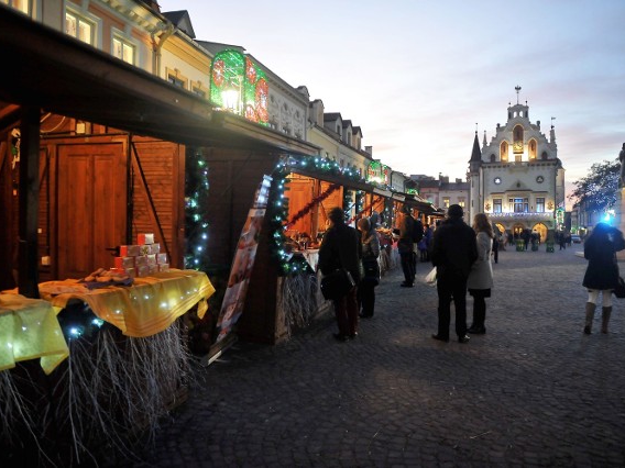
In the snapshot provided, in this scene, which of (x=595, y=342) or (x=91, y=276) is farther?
(x=595, y=342)

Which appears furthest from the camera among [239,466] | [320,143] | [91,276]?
[320,143]

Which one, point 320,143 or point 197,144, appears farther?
point 320,143

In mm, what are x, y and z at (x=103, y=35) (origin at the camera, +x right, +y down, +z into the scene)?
(-6299, -6004, 13969)

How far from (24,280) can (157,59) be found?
14863 mm

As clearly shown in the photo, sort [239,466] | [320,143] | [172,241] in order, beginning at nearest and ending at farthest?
[239,466] → [172,241] → [320,143]

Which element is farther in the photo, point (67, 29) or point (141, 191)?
point (67, 29)

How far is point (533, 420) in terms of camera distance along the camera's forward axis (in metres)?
4.23

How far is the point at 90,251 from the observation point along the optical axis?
5872 mm

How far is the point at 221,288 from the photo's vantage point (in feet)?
21.2

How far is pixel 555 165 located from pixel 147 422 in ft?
225

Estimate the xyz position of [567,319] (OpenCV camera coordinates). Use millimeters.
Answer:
(4829, 1616, 8587)

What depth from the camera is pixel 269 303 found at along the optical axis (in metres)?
6.76

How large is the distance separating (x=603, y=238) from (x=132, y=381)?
23.4ft

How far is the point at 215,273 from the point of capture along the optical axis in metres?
6.35

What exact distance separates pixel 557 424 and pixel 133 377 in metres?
3.79

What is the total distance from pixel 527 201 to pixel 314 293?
62.5m

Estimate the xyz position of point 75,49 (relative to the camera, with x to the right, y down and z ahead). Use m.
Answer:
(-1.30, -1.01, 2.54)

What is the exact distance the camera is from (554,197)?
203 feet

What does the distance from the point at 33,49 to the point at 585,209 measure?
262 feet

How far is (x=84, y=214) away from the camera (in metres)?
5.93

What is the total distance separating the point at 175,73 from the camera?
16.9m

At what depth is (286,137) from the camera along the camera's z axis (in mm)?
6579
